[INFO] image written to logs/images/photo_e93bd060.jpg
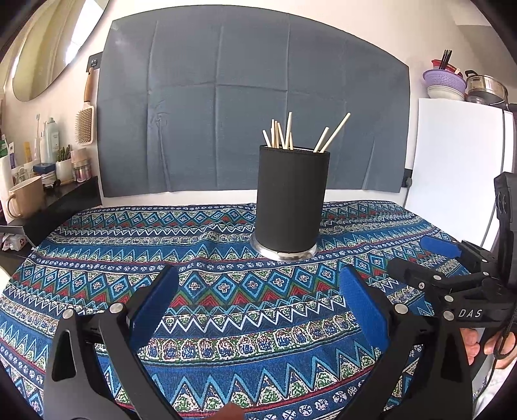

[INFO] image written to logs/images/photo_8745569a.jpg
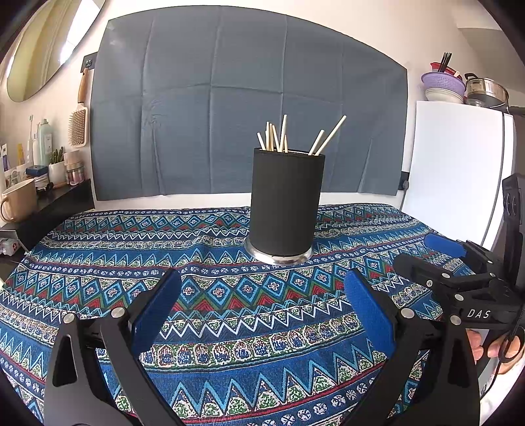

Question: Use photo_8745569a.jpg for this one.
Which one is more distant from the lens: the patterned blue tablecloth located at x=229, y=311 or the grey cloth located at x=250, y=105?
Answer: the grey cloth

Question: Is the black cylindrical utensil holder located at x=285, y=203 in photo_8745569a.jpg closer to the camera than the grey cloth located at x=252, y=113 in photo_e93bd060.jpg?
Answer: yep

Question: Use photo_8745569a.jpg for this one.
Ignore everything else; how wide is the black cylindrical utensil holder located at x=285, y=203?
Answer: 9.9 centimetres

